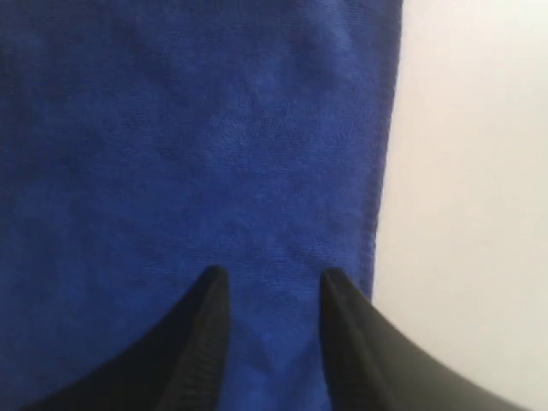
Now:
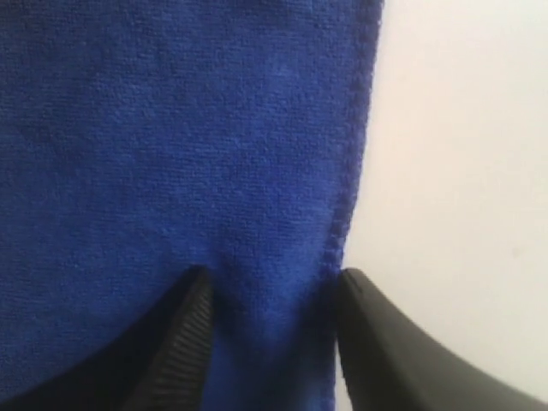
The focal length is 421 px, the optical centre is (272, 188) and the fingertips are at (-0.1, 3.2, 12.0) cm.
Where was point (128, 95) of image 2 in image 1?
[231, 130]
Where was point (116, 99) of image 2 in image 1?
[223, 133]
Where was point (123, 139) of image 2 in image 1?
[225, 159]
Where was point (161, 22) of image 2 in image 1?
[255, 85]
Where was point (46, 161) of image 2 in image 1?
[172, 172]
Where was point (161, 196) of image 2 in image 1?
[248, 200]
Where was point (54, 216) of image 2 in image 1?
[175, 210]
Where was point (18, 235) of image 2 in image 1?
[149, 222]
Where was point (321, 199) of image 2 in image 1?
[356, 205]
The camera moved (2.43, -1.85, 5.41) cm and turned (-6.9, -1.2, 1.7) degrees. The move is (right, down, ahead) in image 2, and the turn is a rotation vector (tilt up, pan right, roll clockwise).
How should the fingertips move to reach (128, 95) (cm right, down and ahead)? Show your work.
Match in image 1: (231, 130)
Lens distortion: small
With the camera's turn undone = (231, 130) rotated by (6.9, 1.2, -1.7) degrees = (237, 79)
Disparity in x = 237 − 128 = 109 px
Pixels from centre = 237 − 272 = -35 px
Depth = (focal length × move right − pixels from centre × move ahead) ÷ disparity = (421 × 2.43 − (-35) × 5.41) ÷ 109 = (1023.03 − (-189.35)) ÷ 109 = 1212.38 ÷ 109 = 11.1 cm
Right of the camera = (x − centre x) × depth ÷ focal length = (128 − 272) × 11.1 ÷ 421 = -3.8 cm
Down from the camera = (y − centre y) × depth ÷ focal length = (95 − 188) × 11.1 ÷ 421 = -2.5 cm
Offset = (right, down, depth) − fingertips = (-3.8, -2.5, 11.1) − (-0.1, 3.2, 12.0) = (-3.7, -5.7, -0.9) cm
Would the fingertips close on that exact spot? no
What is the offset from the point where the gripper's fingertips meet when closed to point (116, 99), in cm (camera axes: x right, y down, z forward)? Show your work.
Match in image 1: (223, 133)
Lens distortion: small
With the camera's turn undone = (223, 133) rotated by (6.9, 1.2, -1.7) degrees = (228, 82)
Disparity in x = 228 − 116 = 112 px
Pixels from centre = 228 − 272 = -44 px
Depth = (focal length × move right − pixels from centre × move ahead) ÷ disparity = (421 × 2.43 − (-44) × 5.41) ÷ 112 = (1023.03 − (-238.04)) ÷ 112 = 1261.07 ÷ 112 = 11.3 cm
Right of the camera = (x − centre x) × depth ÷ focal length = (116 − 272) × 11.3 ÷ 421 = -4.2 cm
Down from the camera = (y − centre y) × depth ÷ focal length = (99 − 188) × 11.3 ÷ 421 = -2.4 cm
Offset = (right, down, depth) − fingertips = (-4.2, -2.4, 11.3) − (-0.1, 3.2, 12.0) = (-4.1, -5.6, -0.7) cm
Would the fingertips close on that exact spot? no
